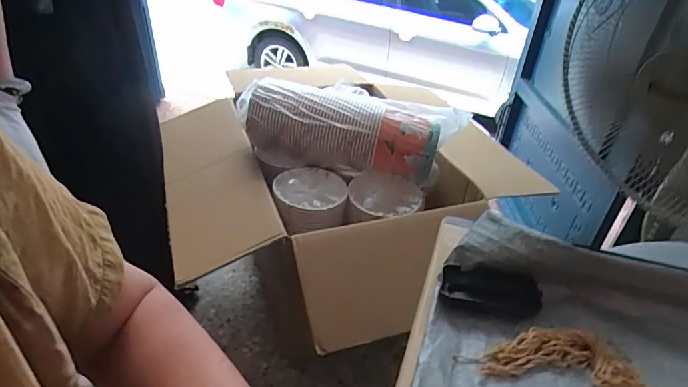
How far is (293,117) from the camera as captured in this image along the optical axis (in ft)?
3.224

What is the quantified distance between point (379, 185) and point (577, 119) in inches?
28.37

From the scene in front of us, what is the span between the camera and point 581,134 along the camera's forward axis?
1351mm

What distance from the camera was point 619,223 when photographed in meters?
1.204

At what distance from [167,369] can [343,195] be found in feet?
2.293

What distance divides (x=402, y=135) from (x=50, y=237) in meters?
0.794

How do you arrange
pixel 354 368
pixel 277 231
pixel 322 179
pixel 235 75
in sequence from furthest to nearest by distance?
pixel 235 75, pixel 354 368, pixel 322 179, pixel 277 231

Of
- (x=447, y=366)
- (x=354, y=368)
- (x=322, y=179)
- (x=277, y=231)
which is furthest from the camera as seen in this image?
(x=354, y=368)

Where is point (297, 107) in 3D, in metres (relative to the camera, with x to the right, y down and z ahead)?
(-0.103, -0.192, 0.994)

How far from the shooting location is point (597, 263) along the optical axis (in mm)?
489

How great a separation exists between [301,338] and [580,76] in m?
0.965

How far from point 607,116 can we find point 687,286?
2.811 feet

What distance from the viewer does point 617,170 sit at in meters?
1.182

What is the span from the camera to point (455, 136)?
112.7cm

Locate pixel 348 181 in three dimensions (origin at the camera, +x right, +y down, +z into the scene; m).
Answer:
(0.010, -0.027, 1.045)

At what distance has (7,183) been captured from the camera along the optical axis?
241 millimetres

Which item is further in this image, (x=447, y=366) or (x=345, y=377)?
(x=345, y=377)

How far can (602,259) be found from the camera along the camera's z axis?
48.8 cm

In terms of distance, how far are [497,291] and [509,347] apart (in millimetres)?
75

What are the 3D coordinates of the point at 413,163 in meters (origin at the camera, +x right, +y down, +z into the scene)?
(0.159, -0.068, 1.022)

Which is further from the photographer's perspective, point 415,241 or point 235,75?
point 235,75

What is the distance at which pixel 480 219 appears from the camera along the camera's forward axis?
0.572 meters

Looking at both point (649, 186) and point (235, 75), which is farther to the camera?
point (235, 75)
